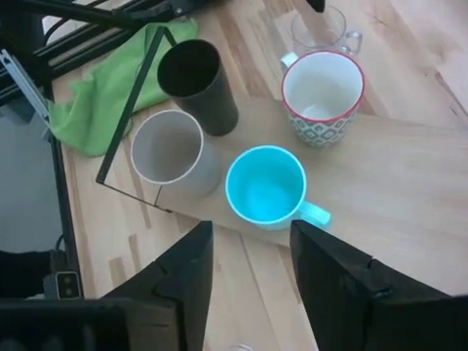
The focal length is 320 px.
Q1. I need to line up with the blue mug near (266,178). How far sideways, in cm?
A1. Best guess: 4.7 cm right.

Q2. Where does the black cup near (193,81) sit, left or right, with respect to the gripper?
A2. My answer: left.

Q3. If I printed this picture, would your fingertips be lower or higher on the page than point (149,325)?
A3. In the picture, the fingertips appear higher than point (149,325).

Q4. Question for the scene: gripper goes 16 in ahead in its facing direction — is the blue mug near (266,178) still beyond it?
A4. Nope.

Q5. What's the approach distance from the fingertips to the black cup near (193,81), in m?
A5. Around 0.332 m forward.

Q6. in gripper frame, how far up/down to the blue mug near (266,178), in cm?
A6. The gripper should go 9.0 cm down.

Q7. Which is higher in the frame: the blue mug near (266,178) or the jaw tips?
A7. The blue mug near (266,178) is higher in the frame.

